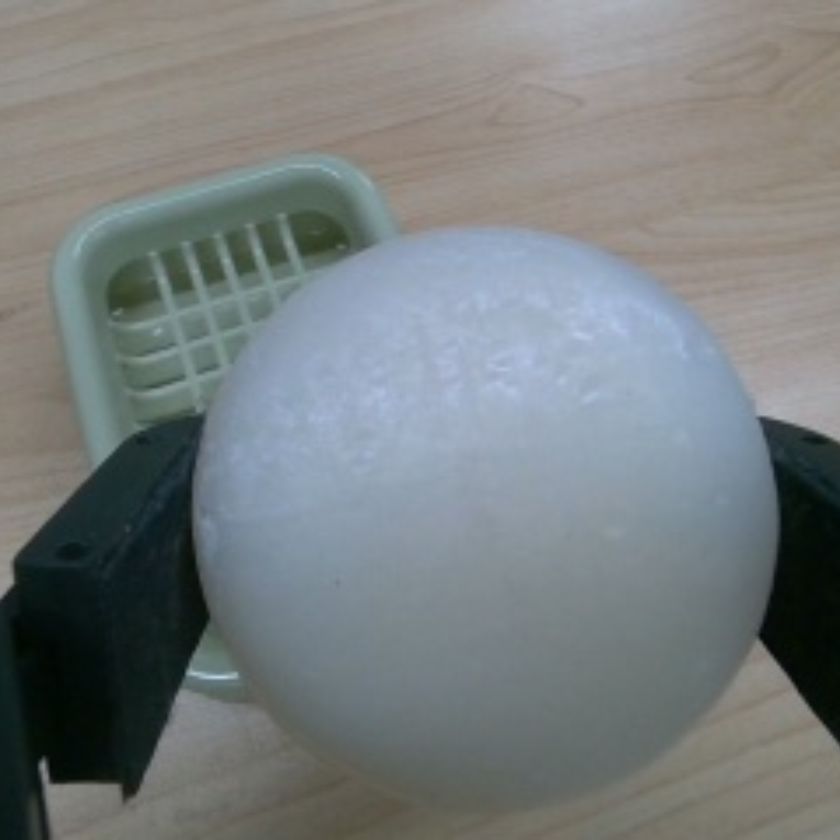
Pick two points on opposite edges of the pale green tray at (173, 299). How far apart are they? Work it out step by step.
True size ≈ 8.4 cm
Edge pixels: (65, 351), (380, 199)
Size in pixels = √((380 - 65)² + (351 - 199)²) = 350 px
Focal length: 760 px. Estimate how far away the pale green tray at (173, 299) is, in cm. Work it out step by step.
Depth = focal length × true size / size in pixels = 760 × 8.4 / 350 = 18.2 cm
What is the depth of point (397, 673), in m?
0.071
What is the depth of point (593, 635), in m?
0.070
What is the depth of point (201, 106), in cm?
23.7
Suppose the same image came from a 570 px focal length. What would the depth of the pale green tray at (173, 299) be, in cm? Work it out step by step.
Depth = focal length × true size / size in pixels = 570 × 8.4 / 350 = 13.7 cm
